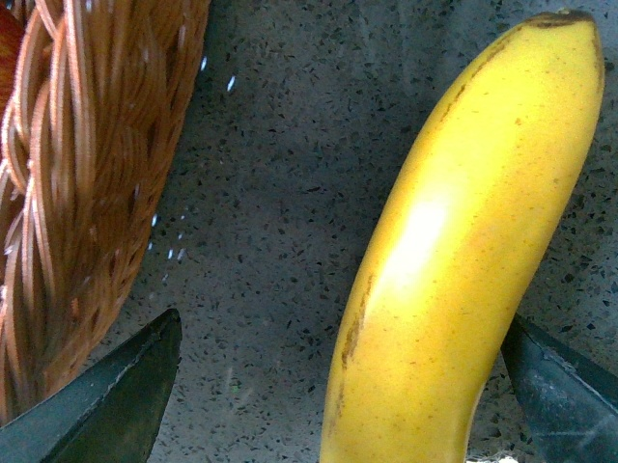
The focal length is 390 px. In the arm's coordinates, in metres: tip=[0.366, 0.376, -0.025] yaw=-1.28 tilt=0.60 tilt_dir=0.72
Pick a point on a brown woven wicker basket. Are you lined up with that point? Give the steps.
Brown woven wicker basket: at (106, 72)
Spot straight below the gripper: (339, 322)
Gap right in the image ≈ -0.030 m
Gap up in the image ≈ 0.047 m
Image right, in the arm's axes = (cos(yaw), sin(yaw)) = (cos(-1.28), sin(-1.28)) = (0.287, -0.958)
Image up, in the arm's axes = (-sin(yaw), cos(yaw)) = (0.958, 0.287)
Move = gap right × image right + gap up × image up = -0.030 × (0.287, -0.958) + 0.047 × (0.958, 0.287) = (0.036, 0.042) m
Target = tip + move = (0.366, 0.376) + (0.036, 0.042) = (0.402, 0.418) m
Distance to move = √(0.036² + 0.042²) = 0.055 m
Lined up (within 0.02 m)? 0.055 ≥ 0.02, so no
